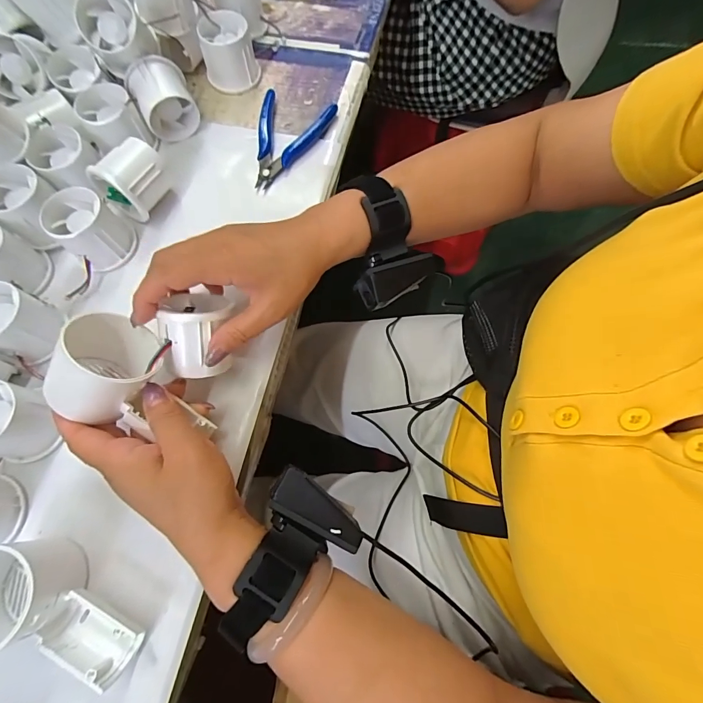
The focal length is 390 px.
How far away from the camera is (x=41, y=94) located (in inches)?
14.40

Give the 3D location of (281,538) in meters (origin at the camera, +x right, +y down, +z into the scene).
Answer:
(-0.047, 0.125, 0.259)

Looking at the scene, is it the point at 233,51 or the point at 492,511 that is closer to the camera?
the point at 492,511

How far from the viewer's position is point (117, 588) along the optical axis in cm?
27.0

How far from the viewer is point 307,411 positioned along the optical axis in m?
0.56

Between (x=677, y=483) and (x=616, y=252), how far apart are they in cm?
12.4

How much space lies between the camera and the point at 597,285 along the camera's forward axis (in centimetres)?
21.6

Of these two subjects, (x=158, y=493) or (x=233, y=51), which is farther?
(x=233, y=51)

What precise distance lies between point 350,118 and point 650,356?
1.237 feet

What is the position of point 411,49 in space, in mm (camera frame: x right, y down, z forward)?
(101, -503, 648)

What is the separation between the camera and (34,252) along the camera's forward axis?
0.36m

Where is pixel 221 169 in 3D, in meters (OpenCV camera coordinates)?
(-0.130, -0.182, 0.389)

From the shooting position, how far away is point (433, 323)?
1.677 ft

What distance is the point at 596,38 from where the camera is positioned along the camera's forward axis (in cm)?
60.6

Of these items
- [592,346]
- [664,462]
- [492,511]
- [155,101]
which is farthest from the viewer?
[155,101]

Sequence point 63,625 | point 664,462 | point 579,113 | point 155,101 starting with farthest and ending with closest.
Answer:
point 155,101 > point 579,113 > point 63,625 > point 664,462

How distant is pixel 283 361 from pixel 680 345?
0.27 m

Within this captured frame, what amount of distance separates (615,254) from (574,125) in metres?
0.12

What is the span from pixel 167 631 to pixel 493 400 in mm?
309

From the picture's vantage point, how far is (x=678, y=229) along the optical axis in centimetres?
19.0

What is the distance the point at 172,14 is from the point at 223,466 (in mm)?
422

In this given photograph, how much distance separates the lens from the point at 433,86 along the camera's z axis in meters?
0.67

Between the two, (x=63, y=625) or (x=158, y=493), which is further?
(x=63, y=625)
